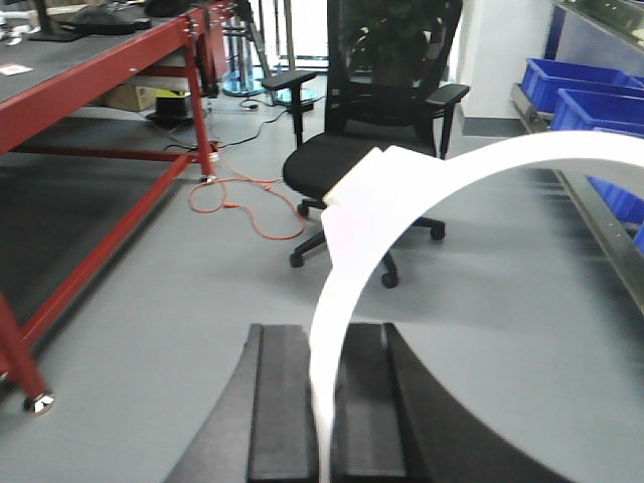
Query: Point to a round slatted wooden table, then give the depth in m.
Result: I can't tell, because I don't see any round slatted wooden table.
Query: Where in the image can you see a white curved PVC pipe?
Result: <423, 176>
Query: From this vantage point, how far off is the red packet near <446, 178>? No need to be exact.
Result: I don't see the red packet anywhere in the frame.
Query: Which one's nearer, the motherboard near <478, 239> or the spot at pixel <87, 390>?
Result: The camera can't see the motherboard from here.
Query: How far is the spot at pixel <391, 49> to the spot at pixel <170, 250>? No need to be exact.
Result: around 1.2m
